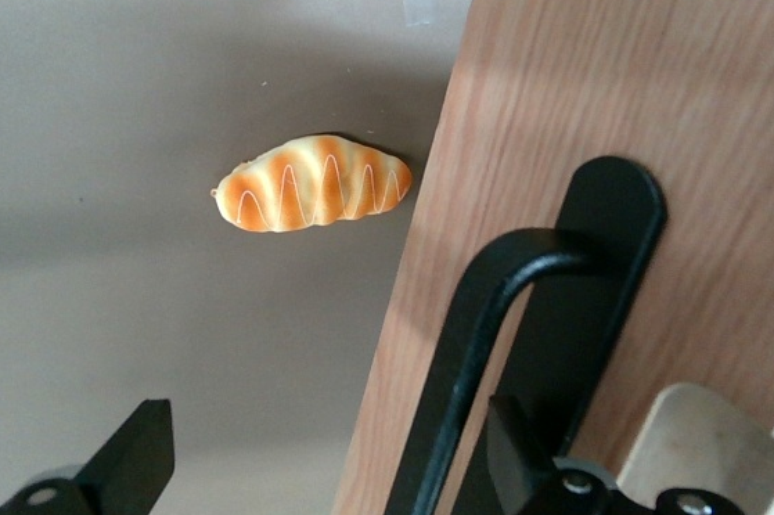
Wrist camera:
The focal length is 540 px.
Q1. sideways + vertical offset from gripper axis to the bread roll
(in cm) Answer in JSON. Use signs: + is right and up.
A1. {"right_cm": -2.1, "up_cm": 3.8}

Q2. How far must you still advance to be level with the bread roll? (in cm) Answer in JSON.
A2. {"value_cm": 19.1}

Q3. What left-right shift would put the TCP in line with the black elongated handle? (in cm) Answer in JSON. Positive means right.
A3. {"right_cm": 5.3}

